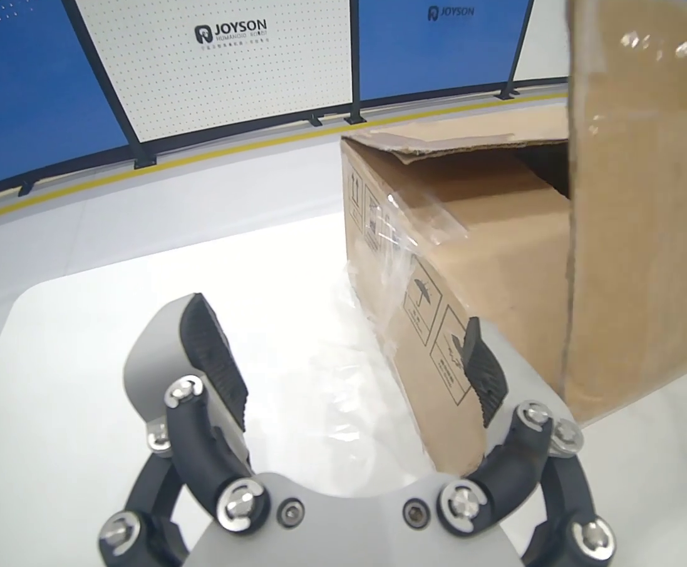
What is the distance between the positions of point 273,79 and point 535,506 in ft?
7.898

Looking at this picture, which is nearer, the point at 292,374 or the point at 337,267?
the point at 292,374

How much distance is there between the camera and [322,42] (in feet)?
6.389

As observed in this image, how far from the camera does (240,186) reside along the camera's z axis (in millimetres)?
1764

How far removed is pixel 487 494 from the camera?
59 millimetres

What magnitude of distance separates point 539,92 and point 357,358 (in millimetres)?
3595

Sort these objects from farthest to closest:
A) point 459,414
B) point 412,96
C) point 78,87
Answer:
point 412,96 > point 78,87 > point 459,414

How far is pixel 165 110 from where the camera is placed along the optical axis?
1.880 metres

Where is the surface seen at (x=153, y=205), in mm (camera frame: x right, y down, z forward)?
(-1037, -428, 1662)

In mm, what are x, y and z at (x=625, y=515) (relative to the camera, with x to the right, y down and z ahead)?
(209, 172, 183)

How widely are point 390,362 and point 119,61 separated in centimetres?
227.3

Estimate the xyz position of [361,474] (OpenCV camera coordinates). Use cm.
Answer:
(1.4, 14.8, 22.0)

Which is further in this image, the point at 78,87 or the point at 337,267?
the point at 78,87

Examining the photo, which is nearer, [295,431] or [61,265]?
[295,431]

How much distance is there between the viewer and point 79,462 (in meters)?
0.234

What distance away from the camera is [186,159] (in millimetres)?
2010

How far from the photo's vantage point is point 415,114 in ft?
7.769

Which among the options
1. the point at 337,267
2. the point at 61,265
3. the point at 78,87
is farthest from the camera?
the point at 78,87

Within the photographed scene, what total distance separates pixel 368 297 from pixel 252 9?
2181 mm

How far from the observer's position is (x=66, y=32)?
1.465 metres

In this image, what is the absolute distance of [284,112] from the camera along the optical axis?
2.150 metres

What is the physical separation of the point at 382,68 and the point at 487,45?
3.041ft

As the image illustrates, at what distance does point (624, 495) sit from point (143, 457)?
0.384 meters
